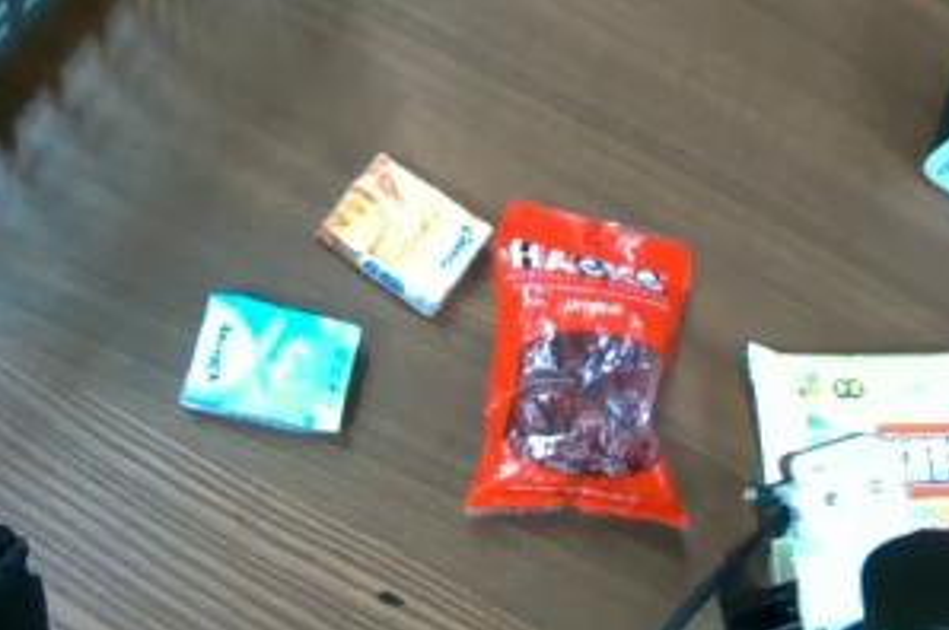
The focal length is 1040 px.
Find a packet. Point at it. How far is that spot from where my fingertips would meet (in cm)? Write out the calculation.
Where the fingertips would meet: pixel (548, 580), depth: about 9.5 cm
Packet: pixel (590, 278), depth: about 55.0 cm
Ahead = object depth - fingertip depth = 55.0 - 9.5 = 45.5 cm
Right of the fingertips: about 1.8 cm
Down from the fingertips: about 0.0 cm
Total distance = sqrt(ahead^2 + right^2 + down^2) = sqrt(45.5^2 + 1.8^2 + 0.0^2) = 45.5 cm
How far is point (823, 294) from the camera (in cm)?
62.2
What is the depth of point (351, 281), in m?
0.54
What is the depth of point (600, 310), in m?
0.54
